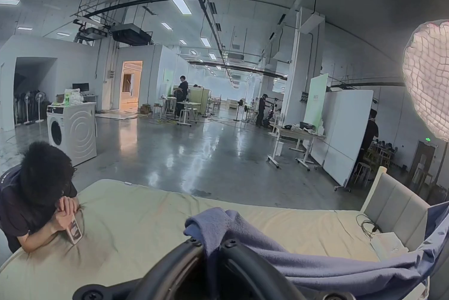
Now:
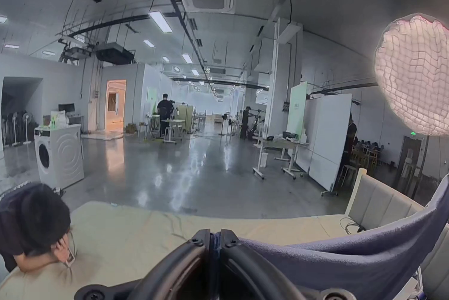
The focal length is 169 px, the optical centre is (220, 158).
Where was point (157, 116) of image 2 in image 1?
[173, 98]
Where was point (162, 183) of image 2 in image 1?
[173, 164]
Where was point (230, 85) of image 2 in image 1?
[247, 72]
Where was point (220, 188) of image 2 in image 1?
[234, 174]
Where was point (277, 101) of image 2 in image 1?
[295, 90]
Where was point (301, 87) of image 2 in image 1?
[321, 79]
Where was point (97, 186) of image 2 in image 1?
[109, 165]
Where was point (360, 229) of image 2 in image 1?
[374, 227]
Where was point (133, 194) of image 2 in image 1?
[145, 174]
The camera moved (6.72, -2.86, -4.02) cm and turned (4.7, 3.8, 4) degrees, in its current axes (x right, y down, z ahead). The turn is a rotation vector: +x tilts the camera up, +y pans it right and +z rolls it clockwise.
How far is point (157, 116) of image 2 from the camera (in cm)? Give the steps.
Match in image 1: (173, 98)
Lens distortion: small
With the camera's turn undone = (173, 98) rotated by (-4.7, -3.8, -4) degrees = (158, 116)
Shift in x = 158 − 157 = 1 px, too small to triangulate
Depth ≈ 596.6 cm
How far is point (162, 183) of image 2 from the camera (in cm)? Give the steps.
Match in image 1: (173, 164)
Lens distortion: small
With the camera's turn undone = (173, 164) rotated by (-4.7, -3.8, -4) degrees = (161, 182)
Shift in x = 161 − 162 = -1 px, too small to triangulate
Depth ≈ 248.4 cm
